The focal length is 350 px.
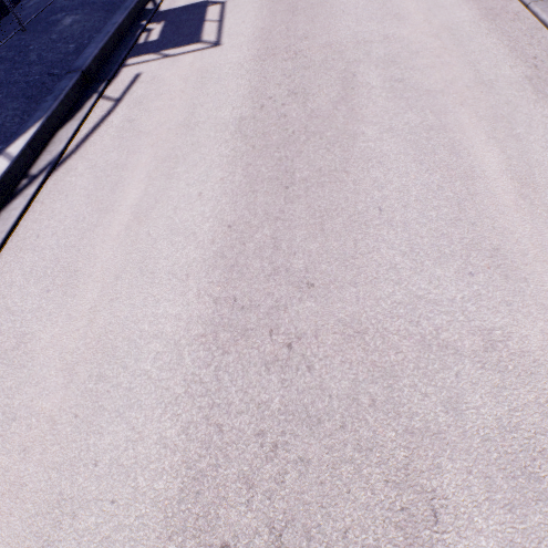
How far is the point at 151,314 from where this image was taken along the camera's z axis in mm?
3009

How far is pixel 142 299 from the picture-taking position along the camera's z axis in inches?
123

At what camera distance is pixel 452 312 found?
8.79ft

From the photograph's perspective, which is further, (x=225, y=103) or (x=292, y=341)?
(x=225, y=103)

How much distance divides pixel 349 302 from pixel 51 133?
5234mm

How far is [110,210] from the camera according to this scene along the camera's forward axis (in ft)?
13.0

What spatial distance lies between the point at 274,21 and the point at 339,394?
6.94m

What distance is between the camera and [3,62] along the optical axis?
771cm

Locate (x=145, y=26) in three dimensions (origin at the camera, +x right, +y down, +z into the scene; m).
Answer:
(-2.86, -5.47, 7.69)

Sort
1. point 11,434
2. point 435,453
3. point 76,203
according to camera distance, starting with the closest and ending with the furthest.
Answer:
point 435,453
point 11,434
point 76,203

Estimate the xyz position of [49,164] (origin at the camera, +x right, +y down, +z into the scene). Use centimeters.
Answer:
(-312, -151, 467)

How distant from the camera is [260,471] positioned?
2.19 m

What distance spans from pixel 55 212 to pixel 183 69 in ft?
11.6

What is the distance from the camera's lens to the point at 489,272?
2842 millimetres

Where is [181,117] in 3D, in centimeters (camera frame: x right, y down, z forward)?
(-135, -224, 503)

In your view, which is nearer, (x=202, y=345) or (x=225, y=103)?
(x=202, y=345)

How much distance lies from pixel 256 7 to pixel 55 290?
23.2 ft

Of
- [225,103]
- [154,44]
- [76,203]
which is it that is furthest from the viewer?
[154,44]

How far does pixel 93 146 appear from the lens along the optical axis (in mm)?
4919

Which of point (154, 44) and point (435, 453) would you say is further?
point (154, 44)

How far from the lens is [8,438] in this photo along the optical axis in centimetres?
249

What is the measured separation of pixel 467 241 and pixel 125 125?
4.75m

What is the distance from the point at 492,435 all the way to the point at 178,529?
75.9 inches
